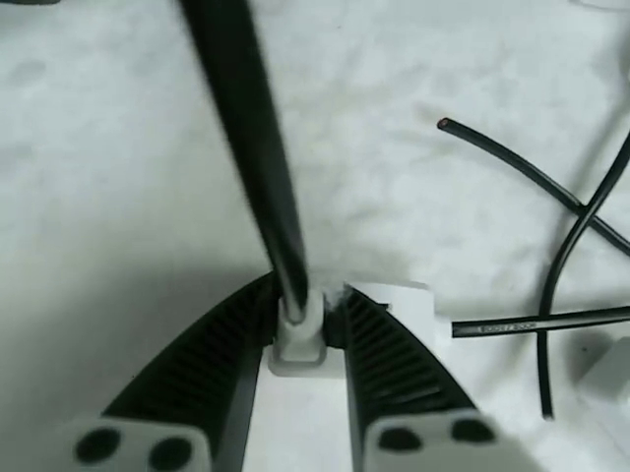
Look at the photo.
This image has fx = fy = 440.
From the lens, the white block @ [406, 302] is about 5.6 in away.
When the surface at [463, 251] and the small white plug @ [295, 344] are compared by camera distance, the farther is the surface at [463, 251].
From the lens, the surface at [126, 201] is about 5.4 in away.
